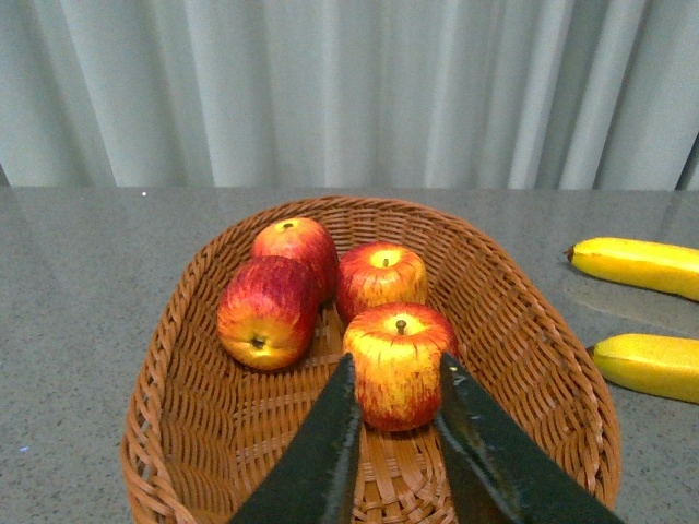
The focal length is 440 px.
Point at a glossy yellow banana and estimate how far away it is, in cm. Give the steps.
Position in the image: (666, 268)
Edge pixels: (631, 284), (640, 240)
Apparent size = √((640 − 631)² + (284 − 240)²) = 45 px
Actual size ≈ 4.2 cm
Distance = focal length × actual size ÷ apparent size = 440 × 4.2 ÷ 45 = 41.1 cm
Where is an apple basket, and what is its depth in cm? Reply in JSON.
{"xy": [212, 423], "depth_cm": 24.1}
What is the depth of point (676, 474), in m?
0.244
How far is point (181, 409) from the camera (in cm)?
22.4
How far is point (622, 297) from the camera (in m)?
0.392
